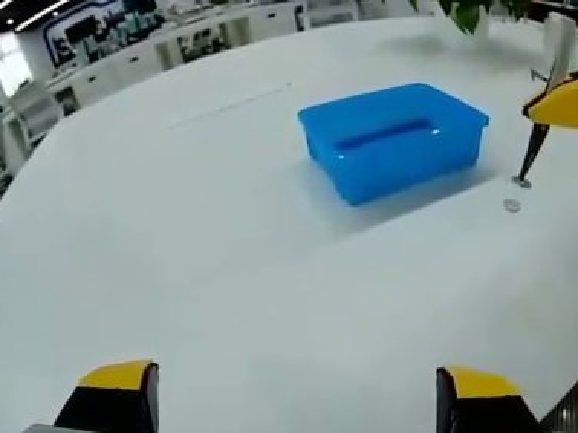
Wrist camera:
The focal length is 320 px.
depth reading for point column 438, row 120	338 mm
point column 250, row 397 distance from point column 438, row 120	340 mm
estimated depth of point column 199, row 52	3990 mm
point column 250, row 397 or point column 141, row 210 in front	point column 250, row 397
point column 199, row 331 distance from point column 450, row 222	213 mm
